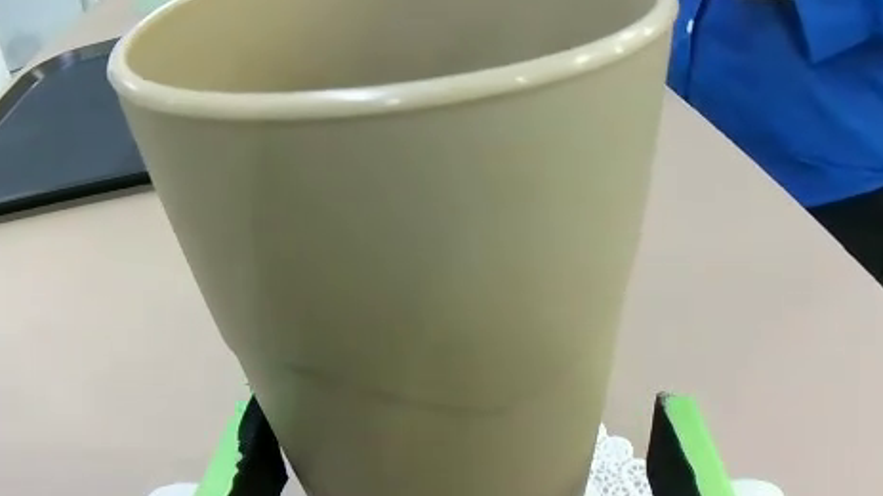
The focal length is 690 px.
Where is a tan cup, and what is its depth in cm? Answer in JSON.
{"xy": [395, 136], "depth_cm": 6.9}
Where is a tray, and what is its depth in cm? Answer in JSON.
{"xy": [52, 144], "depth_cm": 46.7}
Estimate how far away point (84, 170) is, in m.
0.418
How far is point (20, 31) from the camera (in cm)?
366.2
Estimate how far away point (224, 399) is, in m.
0.248
